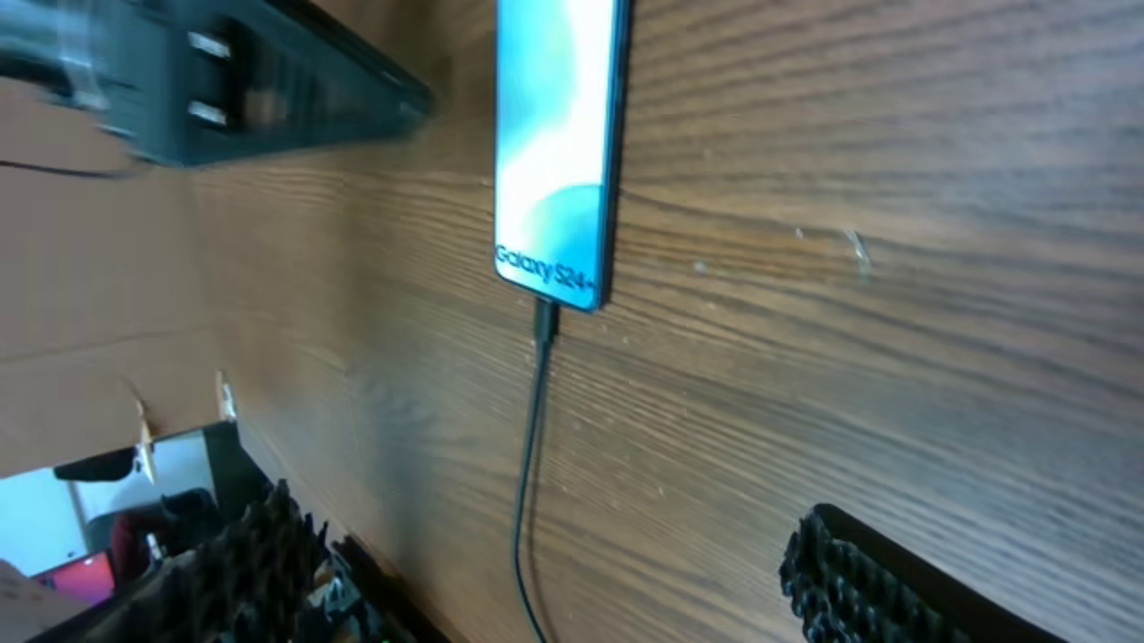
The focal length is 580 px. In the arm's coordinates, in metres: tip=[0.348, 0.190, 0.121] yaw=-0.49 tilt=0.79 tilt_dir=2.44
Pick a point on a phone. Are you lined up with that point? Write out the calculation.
Phone: at (562, 36)
Going straight down, the gripper lands at: (858, 348)
Gap right in the image ≈ -0.127 m
Gap up in the image ≈ 0.106 m
Image right, in the arm's axes = (cos(yaw), sin(yaw)) = (cos(-0.49), sin(-0.49)) = (0.882, -0.471)
Image up, in the arm's axes = (-sin(yaw), cos(yaw)) = (0.471, 0.882)
Move = gap right · image right + gap up · image up = -0.127 · (0.882, -0.471) + 0.106 · (0.471, 0.882) = (-0.062, 0.153) m
Goal = tip + move = (0.348, 0.190) + (-0.062, 0.153) = (0.286, 0.343) m
Distance to move = √((-0.062)² + 0.153²) = 0.165 m
Lined up (within 0.02 m)? 0.165 ≥ 0.02, so no
